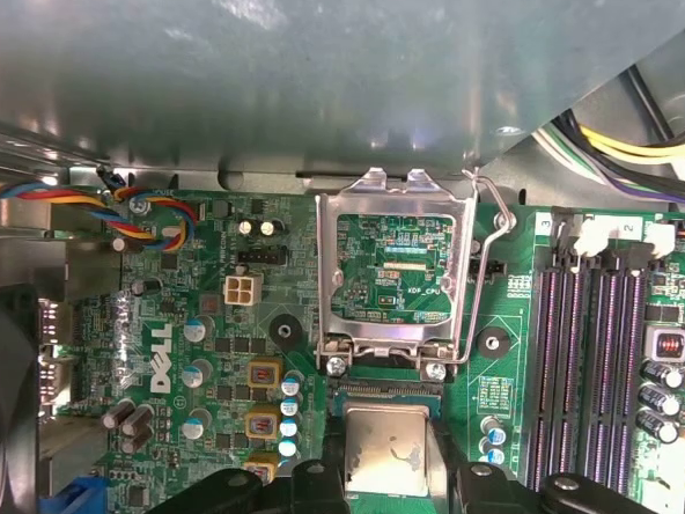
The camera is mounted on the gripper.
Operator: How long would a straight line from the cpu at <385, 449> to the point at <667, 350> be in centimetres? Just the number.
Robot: 10.2
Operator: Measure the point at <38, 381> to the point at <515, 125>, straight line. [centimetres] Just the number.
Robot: 13.2
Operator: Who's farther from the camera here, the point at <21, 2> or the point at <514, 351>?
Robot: point at <514, 351>
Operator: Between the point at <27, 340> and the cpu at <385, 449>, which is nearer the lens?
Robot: point at <27, 340>
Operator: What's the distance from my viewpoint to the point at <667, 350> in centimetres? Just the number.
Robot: 15.1
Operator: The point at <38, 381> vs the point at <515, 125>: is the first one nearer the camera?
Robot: no
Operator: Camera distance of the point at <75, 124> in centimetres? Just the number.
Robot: 10.8
